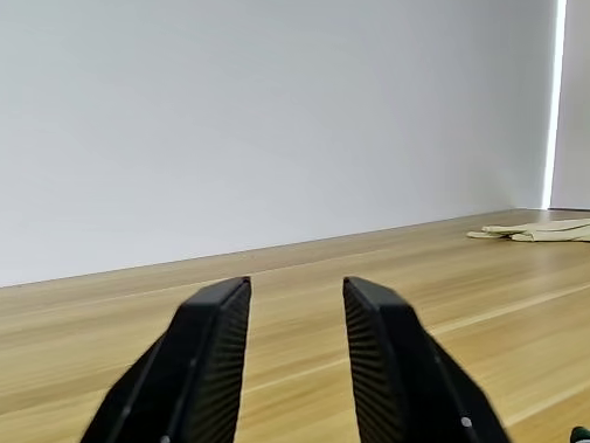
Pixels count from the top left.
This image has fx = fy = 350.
The estimated depth of the pale cloth near (547, 229) from the camera is 698 mm.
In the real scene, point (220, 95) and the pale cloth near (547, 229) are separated by 665 mm, point to point.
In the depth comparison of point (535, 9) and point (193, 147), the closer one is point (193, 147).
Point (28, 309) sits 437 mm from the camera.
